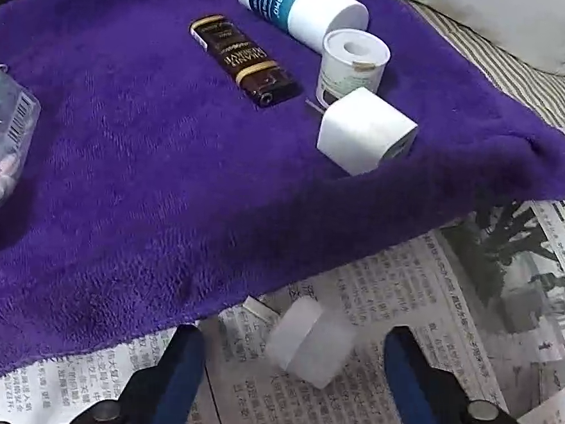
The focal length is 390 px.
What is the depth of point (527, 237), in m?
0.156
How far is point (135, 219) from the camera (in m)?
0.138
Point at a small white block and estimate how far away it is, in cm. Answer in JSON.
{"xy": [310, 344], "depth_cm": 10.9}
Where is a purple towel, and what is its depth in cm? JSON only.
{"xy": [140, 174], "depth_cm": 14.8}
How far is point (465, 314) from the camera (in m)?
0.136
